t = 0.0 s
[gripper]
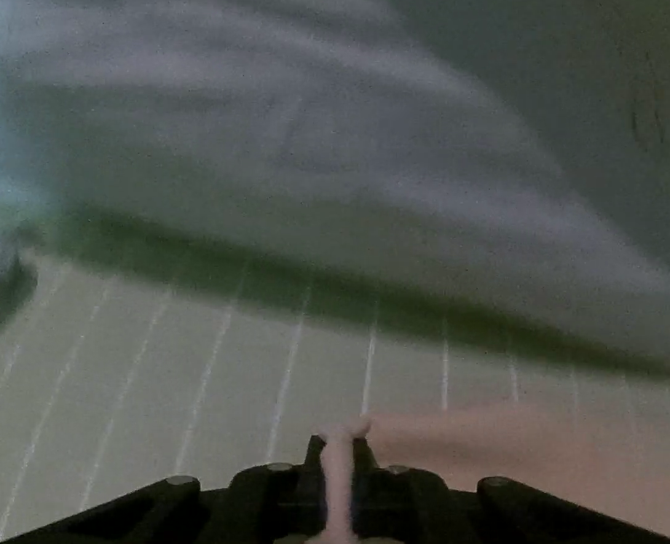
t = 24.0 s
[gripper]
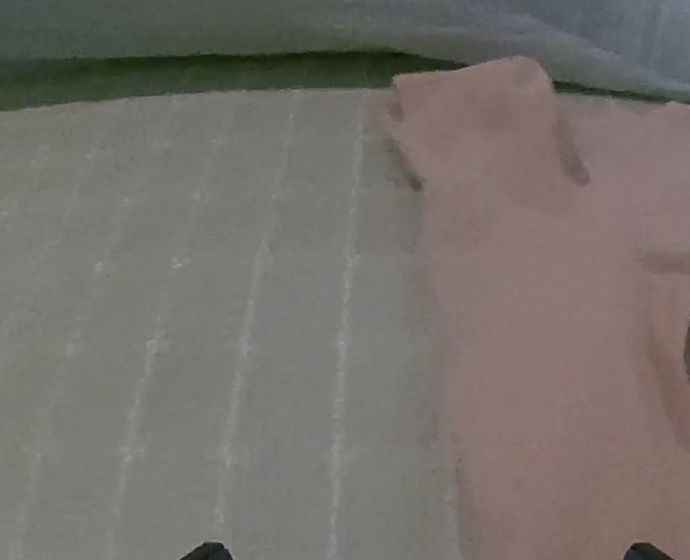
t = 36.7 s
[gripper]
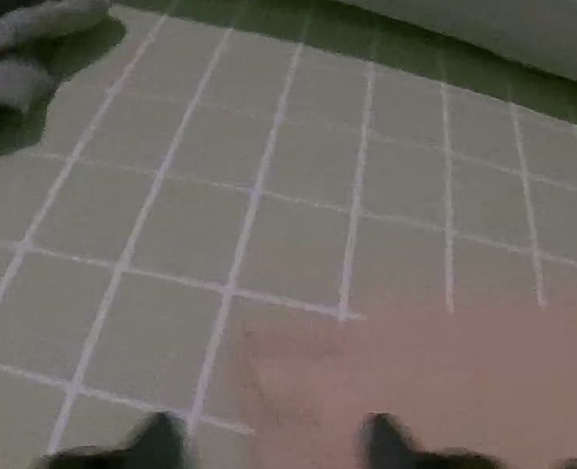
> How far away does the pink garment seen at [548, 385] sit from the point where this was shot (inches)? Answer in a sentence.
The z-distance from the camera to the pink garment seen at [548, 385] is 7 inches.
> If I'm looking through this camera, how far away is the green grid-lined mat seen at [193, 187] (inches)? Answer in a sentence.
The camera's distance to the green grid-lined mat seen at [193, 187] comes out to 9 inches.
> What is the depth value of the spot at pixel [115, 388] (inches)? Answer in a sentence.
The photo places the spot at pixel [115, 388] at a depth of 7 inches.
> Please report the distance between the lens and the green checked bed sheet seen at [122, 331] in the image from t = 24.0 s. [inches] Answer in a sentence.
The green checked bed sheet seen at [122, 331] in the image from t = 24.0 s sits 10 inches from the camera.
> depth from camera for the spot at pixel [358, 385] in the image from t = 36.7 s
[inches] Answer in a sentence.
The camera's distance to the spot at pixel [358, 385] in the image from t = 36.7 s comes out to 7 inches.
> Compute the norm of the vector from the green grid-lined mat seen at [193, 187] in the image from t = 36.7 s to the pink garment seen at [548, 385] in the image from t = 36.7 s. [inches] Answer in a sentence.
In the real scene, the green grid-lined mat seen at [193, 187] in the image from t = 36.7 s and the pink garment seen at [548, 385] in the image from t = 36.7 s are separated by 6 inches, point to point.
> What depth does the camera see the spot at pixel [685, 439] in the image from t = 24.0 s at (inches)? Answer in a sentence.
The spot at pixel [685, 439] in the image from t = 24.0 s lies at roughly 8 inches from the camera.
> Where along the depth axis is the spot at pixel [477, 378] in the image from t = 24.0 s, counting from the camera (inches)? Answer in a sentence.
Along the camera's viewing axis, the spot at pixel [477, 378] in the image from t = 24.0 s is 9 inches out.
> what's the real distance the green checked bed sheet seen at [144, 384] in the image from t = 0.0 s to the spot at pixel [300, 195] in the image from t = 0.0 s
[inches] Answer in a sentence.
The estimated distance from the spot at pixel [300, 195] in the image from t = 0.0 s to the green checked bed sheet seen at [144, 384] in the image from t = 0.0 s is 4 inches.
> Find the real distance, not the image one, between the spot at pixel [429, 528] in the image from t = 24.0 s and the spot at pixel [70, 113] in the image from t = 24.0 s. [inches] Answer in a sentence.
A straight line from the spot at pixel [429, 528] in the image from t = 24.0 s to the spot at pixel [70, 113] in the image from t = 24.0 s would be 13 inches long.
